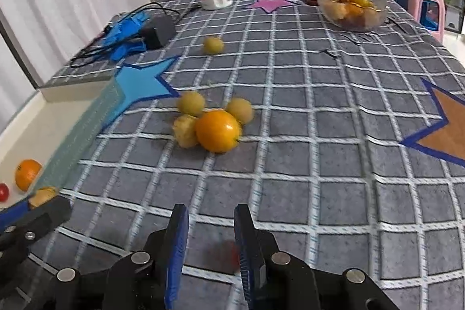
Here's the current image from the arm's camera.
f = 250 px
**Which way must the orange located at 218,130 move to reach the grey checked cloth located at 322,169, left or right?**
right

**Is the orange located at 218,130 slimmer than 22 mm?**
no

